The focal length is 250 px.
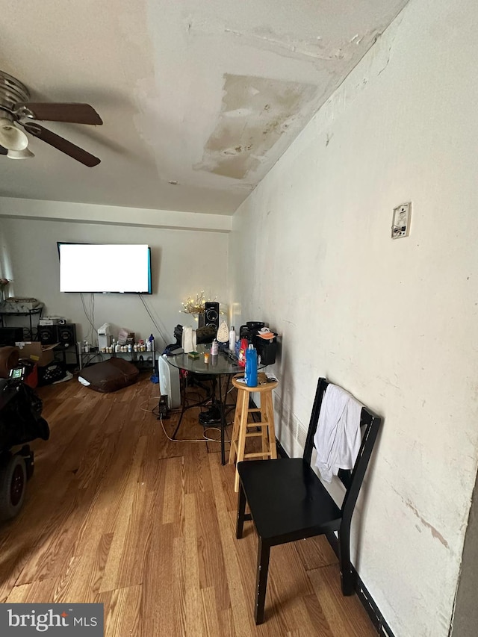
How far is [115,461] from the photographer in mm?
1963

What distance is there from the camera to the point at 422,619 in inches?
33.0

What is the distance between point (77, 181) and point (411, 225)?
315cm

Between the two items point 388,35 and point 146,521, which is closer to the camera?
point 388,35

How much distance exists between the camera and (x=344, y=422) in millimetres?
1130

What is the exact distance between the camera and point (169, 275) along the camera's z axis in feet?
13.4

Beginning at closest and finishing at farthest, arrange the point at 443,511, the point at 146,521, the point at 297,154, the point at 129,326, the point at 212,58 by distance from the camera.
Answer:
the point at 443,511
the point at 212,58
the point at 146,521
the point at 297,154
the point at 129,326

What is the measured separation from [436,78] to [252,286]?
2.14 meters

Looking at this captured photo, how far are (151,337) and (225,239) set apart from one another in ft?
6.60

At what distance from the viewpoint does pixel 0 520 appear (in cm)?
141

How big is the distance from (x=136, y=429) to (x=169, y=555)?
4.27ft

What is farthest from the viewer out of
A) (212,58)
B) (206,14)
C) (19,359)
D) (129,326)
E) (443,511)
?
(129,326)

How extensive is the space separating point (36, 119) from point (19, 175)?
1.66 m

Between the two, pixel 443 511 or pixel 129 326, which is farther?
pixel 129 326

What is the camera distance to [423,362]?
83 cm

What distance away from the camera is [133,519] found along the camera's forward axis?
4.83 feet

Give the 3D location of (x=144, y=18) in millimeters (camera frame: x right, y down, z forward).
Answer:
(-366, -1164, 971)

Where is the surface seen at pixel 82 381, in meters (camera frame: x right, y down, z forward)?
(-2.13, 0.86, 3.41)

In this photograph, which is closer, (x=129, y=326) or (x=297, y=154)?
(x=297, y=154)

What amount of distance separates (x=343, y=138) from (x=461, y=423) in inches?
51.9

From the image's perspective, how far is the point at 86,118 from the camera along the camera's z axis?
1294mm

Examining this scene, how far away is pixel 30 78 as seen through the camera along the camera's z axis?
1277 mm

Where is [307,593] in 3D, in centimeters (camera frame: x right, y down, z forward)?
(31, 125, 114)
